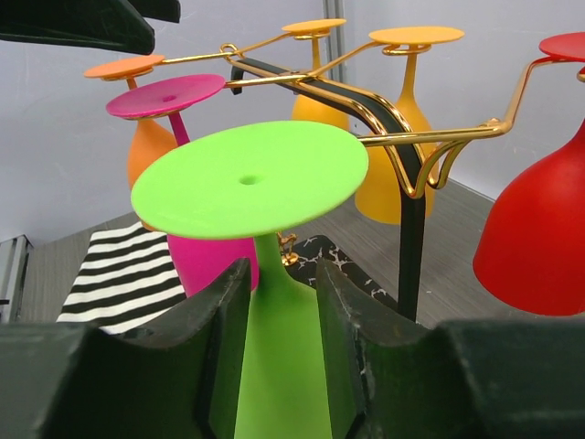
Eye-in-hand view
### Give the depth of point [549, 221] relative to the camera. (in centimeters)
22.0 centimeters.

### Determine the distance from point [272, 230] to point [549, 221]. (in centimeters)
21.1 centimeters.

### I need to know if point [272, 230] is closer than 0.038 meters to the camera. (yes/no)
No.

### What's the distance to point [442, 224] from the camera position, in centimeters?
53.2 centimeters.

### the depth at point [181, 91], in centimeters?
23.0 centimeters.

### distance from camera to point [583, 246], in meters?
0.220 meters.

